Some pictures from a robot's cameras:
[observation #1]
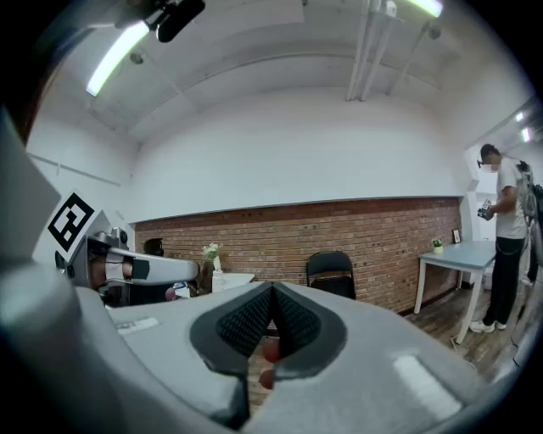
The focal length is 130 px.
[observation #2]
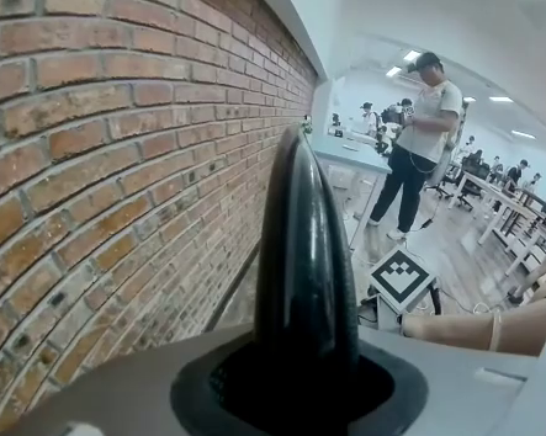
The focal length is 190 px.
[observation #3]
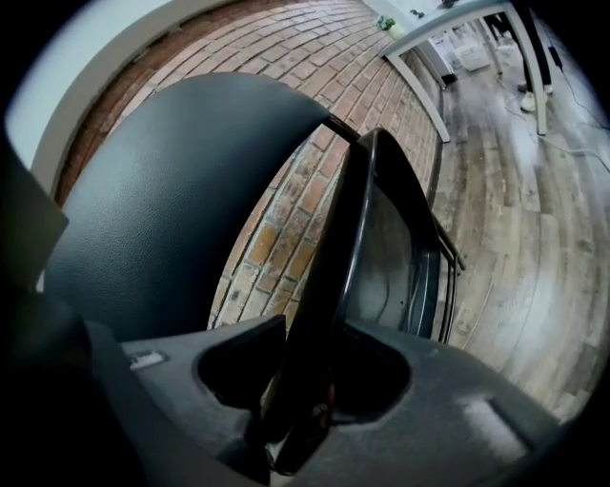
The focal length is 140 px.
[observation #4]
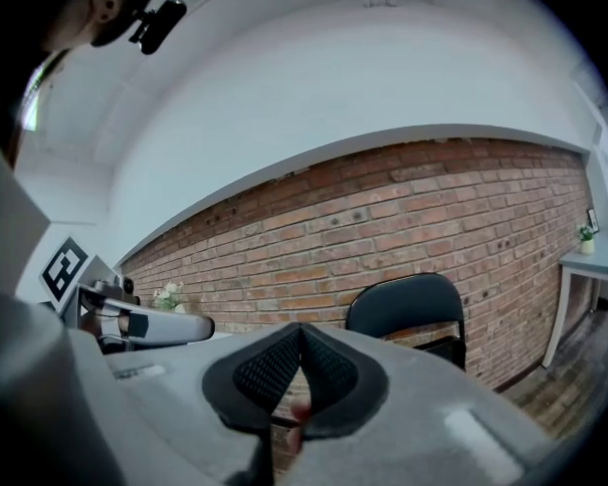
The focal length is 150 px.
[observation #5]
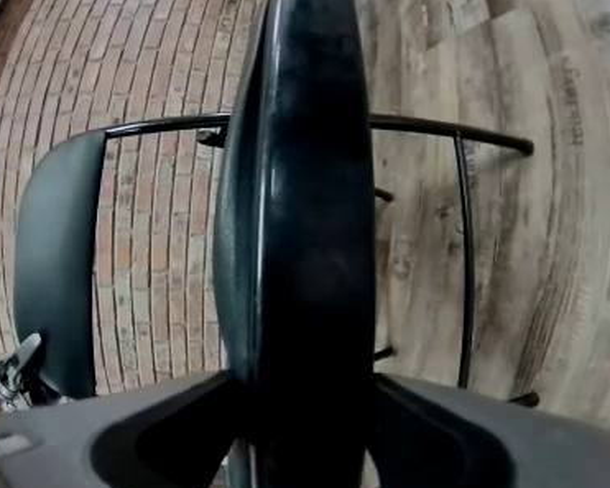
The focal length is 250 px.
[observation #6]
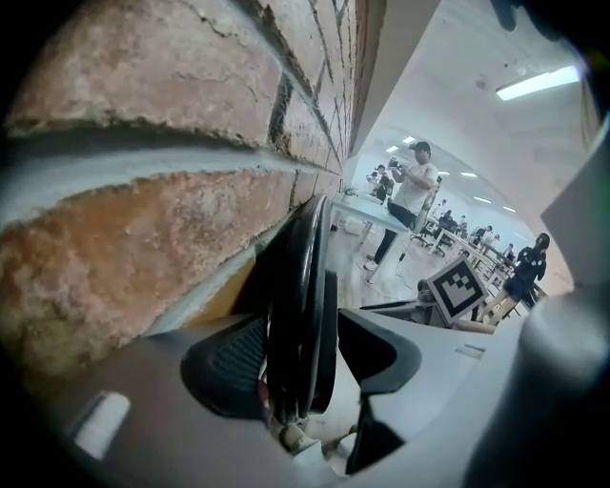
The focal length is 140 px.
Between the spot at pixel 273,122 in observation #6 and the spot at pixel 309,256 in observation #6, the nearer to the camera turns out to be the spot at pixel 273,122 in observation #6.
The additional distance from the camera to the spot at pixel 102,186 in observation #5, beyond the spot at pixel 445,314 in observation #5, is 129 mm.
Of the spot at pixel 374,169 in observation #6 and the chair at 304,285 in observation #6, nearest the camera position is the chair at 304,285 in observation #6.
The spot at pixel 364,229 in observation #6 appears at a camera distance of 2783 mm.
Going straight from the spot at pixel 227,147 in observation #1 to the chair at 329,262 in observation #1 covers 1621 mm.
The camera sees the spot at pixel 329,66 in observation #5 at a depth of 103 mm.
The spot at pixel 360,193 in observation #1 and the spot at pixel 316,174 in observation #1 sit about 450 mm from each other.
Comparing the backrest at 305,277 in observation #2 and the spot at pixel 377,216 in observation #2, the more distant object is the spot at pixel 377,216 in observation #2.
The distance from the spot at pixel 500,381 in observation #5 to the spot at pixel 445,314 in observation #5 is 178 mm.
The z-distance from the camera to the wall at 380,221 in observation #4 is 518 mm.
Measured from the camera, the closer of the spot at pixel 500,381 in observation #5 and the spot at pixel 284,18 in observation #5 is the spot at pixel 284,18 in observation #5.
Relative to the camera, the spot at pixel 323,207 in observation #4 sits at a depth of 576 mm.
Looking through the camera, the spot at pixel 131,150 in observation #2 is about 345 mm away.
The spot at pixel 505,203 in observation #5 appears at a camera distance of 387 mm.
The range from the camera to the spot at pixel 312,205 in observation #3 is 392 mm.
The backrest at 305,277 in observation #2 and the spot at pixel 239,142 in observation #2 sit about 806 mm from each other.
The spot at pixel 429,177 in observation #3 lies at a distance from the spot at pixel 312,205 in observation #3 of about 802 mm.
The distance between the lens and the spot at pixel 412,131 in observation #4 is 381 mm.
